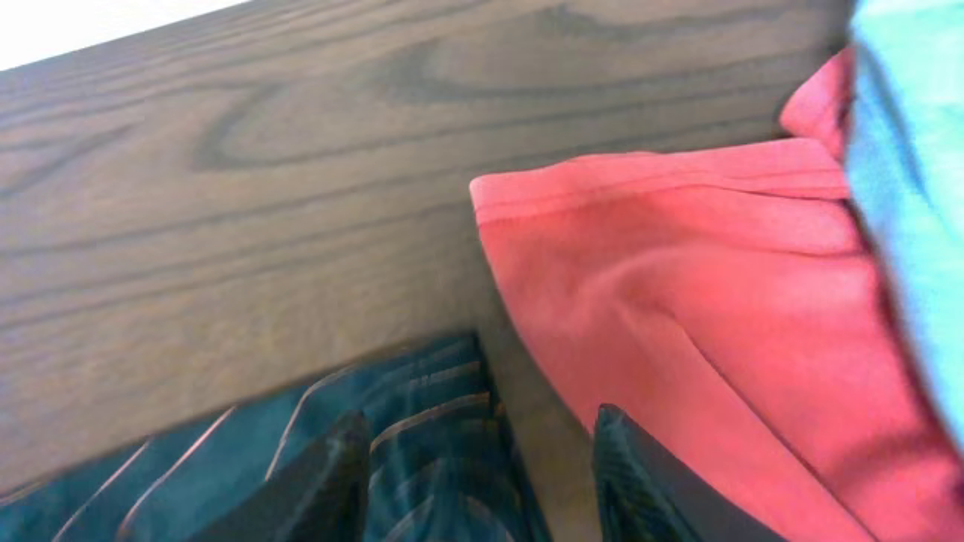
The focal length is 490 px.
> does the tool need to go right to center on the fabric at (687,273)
Yes
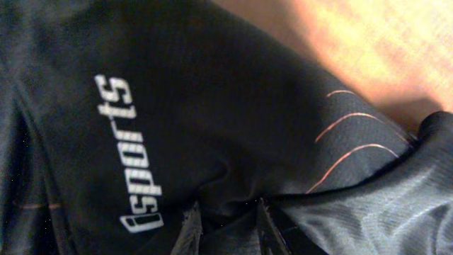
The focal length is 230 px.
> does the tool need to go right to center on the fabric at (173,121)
No
